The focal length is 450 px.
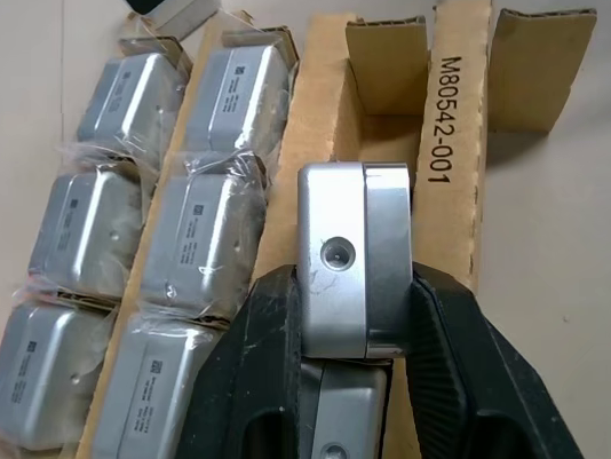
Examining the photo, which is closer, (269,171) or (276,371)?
(276,371)

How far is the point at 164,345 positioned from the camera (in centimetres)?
12.0

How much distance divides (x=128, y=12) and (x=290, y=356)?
0.244m

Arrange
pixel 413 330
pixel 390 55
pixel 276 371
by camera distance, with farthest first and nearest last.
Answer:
pixel 390 55, pixel 413 330, pixel 276 371

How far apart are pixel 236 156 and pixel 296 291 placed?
0.061m

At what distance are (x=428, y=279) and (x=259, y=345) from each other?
3.8 cm

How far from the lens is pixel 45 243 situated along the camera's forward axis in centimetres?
14.7

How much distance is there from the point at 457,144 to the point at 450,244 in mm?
30

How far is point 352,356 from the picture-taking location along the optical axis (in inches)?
3.58

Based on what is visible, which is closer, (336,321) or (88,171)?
(336,321)

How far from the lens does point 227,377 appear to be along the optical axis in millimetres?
66

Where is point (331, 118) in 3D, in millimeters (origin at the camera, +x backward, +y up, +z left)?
(-141, 34, -8)

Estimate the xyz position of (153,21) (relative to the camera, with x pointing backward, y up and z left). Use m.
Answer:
(-0.224, 0.102, 0.074)

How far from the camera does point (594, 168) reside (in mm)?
151

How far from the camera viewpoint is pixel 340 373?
0.324 feet

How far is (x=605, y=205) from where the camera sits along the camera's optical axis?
145 millimetres

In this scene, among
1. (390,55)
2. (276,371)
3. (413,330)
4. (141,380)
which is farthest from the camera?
(390,55)

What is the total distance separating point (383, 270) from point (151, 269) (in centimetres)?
7.2

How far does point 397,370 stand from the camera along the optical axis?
103 millimetres

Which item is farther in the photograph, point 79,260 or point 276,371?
point 79,260

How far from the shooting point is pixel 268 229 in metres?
0.131

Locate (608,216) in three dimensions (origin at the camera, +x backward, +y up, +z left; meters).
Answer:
(-0.144, 0.004, -0.097)
